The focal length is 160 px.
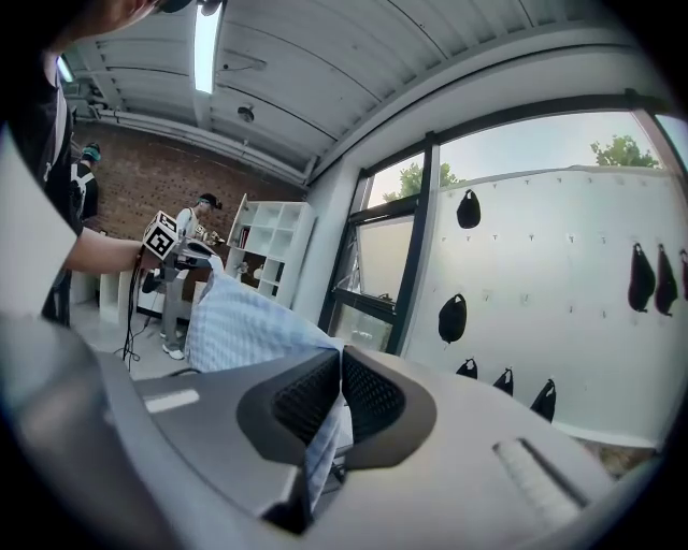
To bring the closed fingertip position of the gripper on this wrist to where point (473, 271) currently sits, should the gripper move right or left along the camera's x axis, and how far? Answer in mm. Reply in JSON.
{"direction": "right", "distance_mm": 706}

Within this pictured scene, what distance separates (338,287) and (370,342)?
64.6 centimetres

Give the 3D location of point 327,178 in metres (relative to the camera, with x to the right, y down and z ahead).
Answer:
(-0.220, -1.183, 2.008)

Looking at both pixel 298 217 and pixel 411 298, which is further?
pixel 298 217

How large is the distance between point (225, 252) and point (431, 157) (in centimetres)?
267.8

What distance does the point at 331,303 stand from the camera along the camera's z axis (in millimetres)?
1724

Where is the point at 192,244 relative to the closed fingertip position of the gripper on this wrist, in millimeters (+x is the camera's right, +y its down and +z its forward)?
(-397, -115, 235)

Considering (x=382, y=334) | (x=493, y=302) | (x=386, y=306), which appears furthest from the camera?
(x=382, y=334)

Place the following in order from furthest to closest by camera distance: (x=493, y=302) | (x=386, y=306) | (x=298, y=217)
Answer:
(x=298, y=217)
(x=386, y=306)
(x=493, y=302)

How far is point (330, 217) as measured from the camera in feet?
5.58

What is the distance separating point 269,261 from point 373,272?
1.10 m

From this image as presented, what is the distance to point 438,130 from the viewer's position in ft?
3.33

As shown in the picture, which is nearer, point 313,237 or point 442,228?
point 442,228

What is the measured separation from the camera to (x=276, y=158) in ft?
7.40

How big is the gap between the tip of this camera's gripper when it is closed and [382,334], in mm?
1223

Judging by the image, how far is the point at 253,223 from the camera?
1.83 metres

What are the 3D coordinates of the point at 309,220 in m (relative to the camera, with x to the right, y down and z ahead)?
(-0.393, -0.528, 1.777)

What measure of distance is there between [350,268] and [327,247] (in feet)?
1.10

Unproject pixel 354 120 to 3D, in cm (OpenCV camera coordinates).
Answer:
(11.5, -163.4, 144.5)

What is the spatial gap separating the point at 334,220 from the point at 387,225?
0.59 metres

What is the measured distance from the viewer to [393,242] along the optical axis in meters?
1.33

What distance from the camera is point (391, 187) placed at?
58.79 inches

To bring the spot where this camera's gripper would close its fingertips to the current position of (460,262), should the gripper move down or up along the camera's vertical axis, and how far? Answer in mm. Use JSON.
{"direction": "up", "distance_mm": 80}

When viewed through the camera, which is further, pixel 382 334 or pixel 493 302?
pixel 382 334

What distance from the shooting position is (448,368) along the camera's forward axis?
2.280 ft

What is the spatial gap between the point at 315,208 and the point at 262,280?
3.642 feet

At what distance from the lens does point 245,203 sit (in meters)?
1.98
